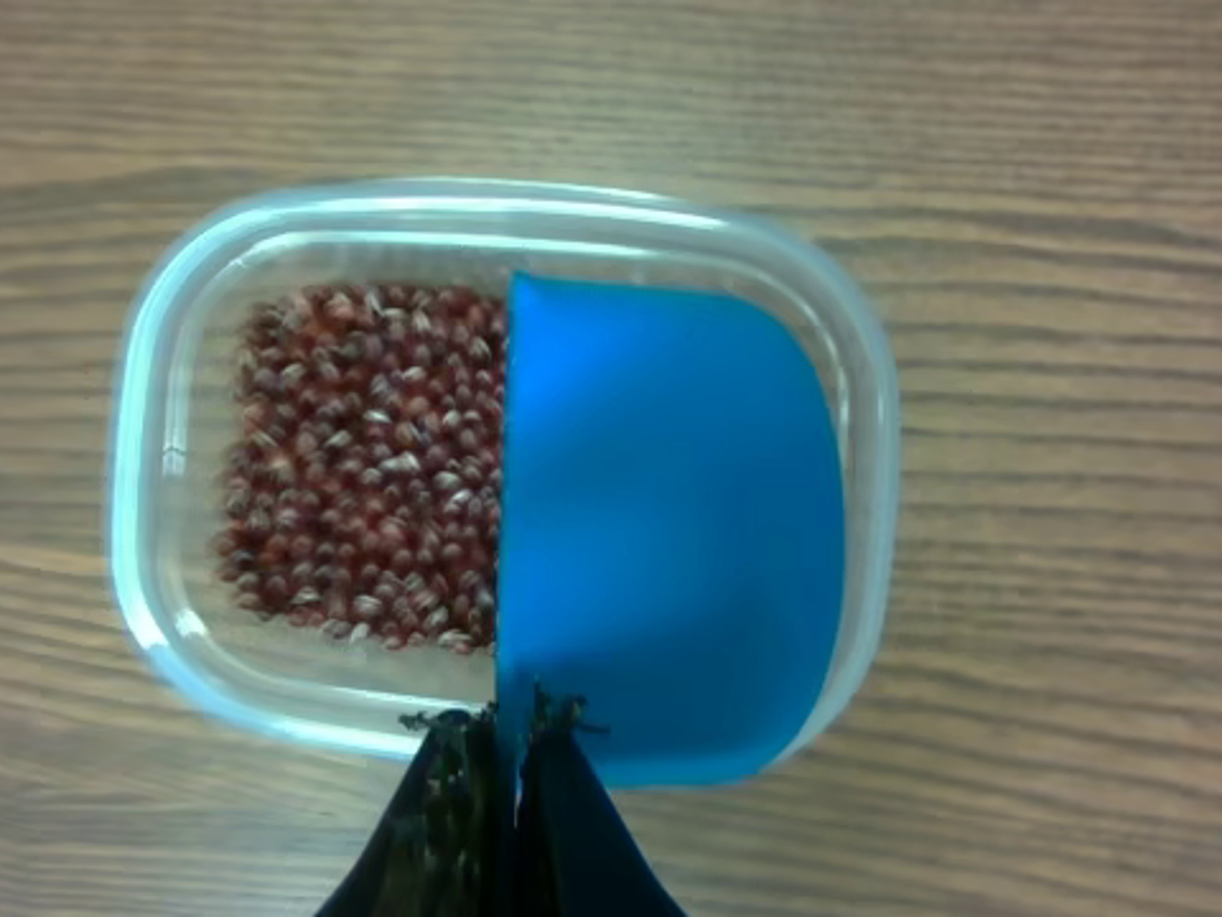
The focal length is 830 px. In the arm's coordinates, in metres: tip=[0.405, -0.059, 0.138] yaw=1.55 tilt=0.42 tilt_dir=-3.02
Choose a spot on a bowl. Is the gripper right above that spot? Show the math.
Bowl: pixel (719, 255)
Going straight down, the gripper lands at: (558, 571)
Error right in the image ≈ 0.034 m
Error up in the image ≈ 0.075 m
Image right, in the arm's axes = (cos(yaw), sin(yaw)) = (cos(1.55), sin(1.55)) = (0.021, 1.000)
Image up, in the arm's axes = (-sin(yaw), cos(yaw)) = (-1.000, 0.021)
Move = error right × image right + error up × image up = 0.034 × (0.021, 1.000) + 0.075 × (-1.000, 0.021) = (-0.074, 0.036) m
Goal = tip + move = (0.405, -0.059) + (-0.074, 0.036) = (0.331, -0.023) m
Distance to move = √((-0.074)² + 0.036²) = 0.082 m
Lined up (within 0.02 m)? 0.082 ≥ 0.02, so no
